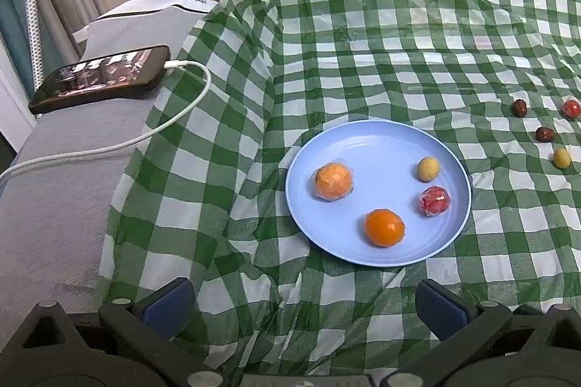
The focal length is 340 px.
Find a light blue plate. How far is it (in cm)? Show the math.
Pixel: (384, 152)
Endpoints: (288, 171), (468, 216)
Size in the image = √((468 - 288)² + (216 - 171)²) = 186 px
Physical size ≈ 19.9 cm
Depth = focal length · physical size / size in the image = 340 · 19.9 / 186 = 36.4 cm
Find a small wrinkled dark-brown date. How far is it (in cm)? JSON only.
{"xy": [544, 134], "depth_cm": 39.2}
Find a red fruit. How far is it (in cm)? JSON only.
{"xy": [435, 198], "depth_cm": 33.3}
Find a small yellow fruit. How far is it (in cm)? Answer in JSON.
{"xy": [427, 169], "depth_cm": 36.7}
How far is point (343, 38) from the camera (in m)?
0.583
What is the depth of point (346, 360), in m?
0.260
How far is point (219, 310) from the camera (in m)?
0.241
